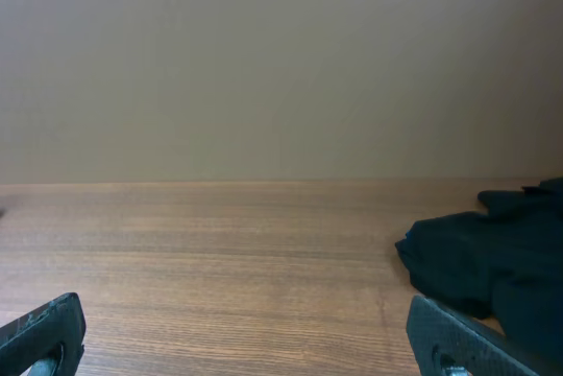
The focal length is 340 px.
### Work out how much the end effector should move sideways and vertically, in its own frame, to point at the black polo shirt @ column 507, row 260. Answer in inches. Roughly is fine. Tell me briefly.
Move 10 in to the right and 6 in down.

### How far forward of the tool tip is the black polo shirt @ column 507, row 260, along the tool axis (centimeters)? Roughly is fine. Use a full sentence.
The forward offset of the black polo shirt @ column 507, row 260 from the gripper's fingertips along the tool axis is 22 cm.

